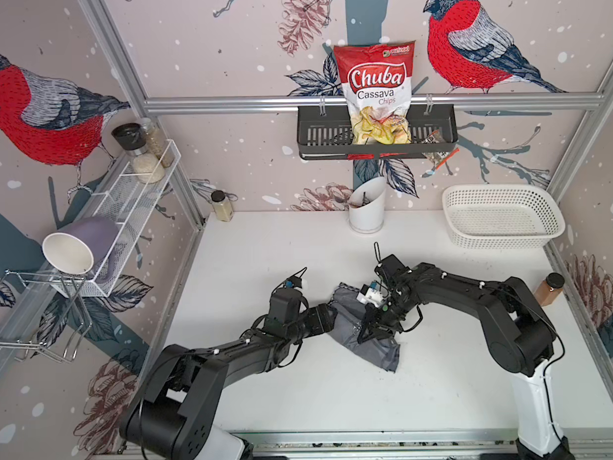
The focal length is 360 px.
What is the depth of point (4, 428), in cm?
59.7
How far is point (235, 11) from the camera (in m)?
0.816
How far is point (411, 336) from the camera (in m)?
0.947
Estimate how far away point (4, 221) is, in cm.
61.1
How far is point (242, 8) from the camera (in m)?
0.811
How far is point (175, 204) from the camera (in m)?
1.164
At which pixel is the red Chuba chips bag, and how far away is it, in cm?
(376, 78), 81.9 cm
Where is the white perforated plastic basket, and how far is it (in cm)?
(484, 215), 123.1 cm
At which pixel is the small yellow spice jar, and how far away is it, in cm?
(222, 204), 118.1 cm
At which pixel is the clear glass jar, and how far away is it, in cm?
(157, 144), 86.7 cm
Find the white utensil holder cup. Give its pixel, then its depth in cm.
(366, 205), 108.6 cm
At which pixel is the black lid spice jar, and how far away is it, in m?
(132, 137), 0.791 m
